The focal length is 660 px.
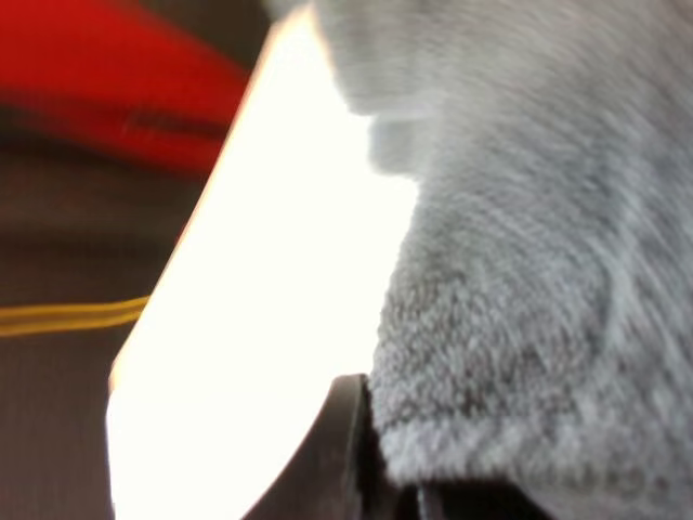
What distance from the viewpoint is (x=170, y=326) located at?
1.743ft

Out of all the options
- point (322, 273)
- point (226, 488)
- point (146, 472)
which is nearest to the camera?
point (322, 273)

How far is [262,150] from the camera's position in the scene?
40.2 cm

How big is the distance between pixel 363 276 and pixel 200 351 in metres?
0.215

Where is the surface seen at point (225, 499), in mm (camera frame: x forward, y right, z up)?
(399, -77, -138)

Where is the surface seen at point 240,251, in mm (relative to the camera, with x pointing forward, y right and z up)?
(416, -72, 11)

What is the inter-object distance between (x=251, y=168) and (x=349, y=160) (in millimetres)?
129

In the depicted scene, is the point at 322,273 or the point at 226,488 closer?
the point at 322,273

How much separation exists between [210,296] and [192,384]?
0.067m

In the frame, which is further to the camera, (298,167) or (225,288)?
(225,288)

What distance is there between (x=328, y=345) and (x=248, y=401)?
9.9 cm

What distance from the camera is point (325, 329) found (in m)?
0.315

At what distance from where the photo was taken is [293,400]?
0.337m

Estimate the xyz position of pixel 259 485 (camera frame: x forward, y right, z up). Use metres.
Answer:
(0.362, -0.052, -0.118)

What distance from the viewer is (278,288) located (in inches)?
14.28

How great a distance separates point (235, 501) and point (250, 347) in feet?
0.295

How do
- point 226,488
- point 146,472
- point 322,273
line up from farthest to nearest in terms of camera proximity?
1. point 146,472
2. point 226,488
3. point 322,273

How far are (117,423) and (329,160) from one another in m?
0.438

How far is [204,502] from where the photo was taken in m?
0.431

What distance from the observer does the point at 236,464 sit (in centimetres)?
39.2

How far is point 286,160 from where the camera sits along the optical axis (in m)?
0.368

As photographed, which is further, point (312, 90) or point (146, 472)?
point (146, 472)

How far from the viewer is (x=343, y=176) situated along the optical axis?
11.98 inches
